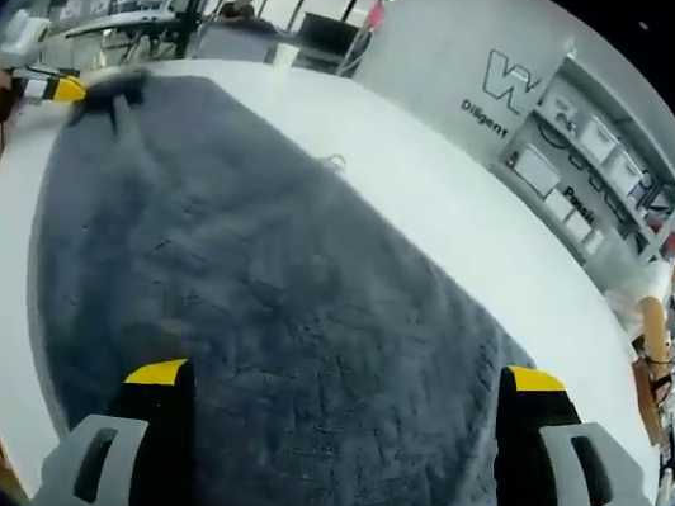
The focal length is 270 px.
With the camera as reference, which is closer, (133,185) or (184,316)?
(184,316)

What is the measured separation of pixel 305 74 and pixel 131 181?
2.549ft

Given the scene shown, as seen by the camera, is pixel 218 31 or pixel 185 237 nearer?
pixel 185 237

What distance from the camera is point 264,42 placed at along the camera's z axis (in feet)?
5.548

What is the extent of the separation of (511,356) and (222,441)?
258 mm

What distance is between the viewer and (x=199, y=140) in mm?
248

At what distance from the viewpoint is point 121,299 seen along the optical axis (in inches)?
4.52

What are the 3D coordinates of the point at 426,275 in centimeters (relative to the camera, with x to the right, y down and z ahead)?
(8.5, 2.2, 24.6)

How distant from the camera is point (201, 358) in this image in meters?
0.119

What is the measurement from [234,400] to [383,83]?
114.07 inches

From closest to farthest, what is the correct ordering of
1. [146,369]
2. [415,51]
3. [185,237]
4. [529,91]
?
[146,369], [185,237], [529,91], [415,51]

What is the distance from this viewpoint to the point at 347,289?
0.193 m

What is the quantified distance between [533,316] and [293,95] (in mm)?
596

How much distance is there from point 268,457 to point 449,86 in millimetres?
2837

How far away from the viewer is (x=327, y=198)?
26.4 centimetres

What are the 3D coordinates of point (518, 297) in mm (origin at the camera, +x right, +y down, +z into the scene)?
(250, 63, 310)

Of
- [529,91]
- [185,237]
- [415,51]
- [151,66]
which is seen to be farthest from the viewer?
[415,51]

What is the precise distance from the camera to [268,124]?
337 millimetres

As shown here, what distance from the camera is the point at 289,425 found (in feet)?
0.376

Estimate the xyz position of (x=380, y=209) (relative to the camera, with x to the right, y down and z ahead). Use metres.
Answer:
(0.048, -0.048, 0.299)

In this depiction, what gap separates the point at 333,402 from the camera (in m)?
0.132

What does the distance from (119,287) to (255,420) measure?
4.22 inches
